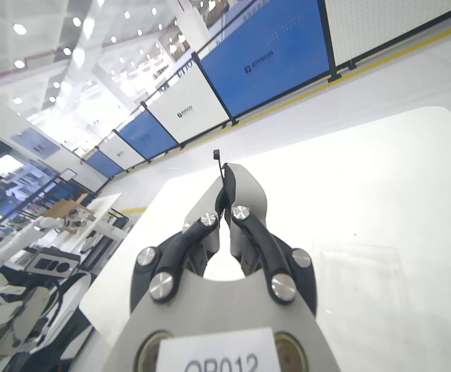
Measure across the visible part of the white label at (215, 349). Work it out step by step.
True size ≈ 3.3 cm
Opposite edges: (159, 349), (275, 349)
Apparent size = 275 − 159 = 116 px
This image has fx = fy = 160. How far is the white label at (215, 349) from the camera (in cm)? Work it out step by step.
Depth = focal length × true size / apparent size = 160 × 3.3 / 116 = 4.6 cm
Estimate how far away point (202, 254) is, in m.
0.084
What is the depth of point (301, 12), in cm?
138.0
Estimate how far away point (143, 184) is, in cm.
278.7
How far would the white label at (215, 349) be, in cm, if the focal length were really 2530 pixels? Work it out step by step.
Depth = focal length × true size / apparent size = 2530 × 3.3 / 116 = 72.0 cm
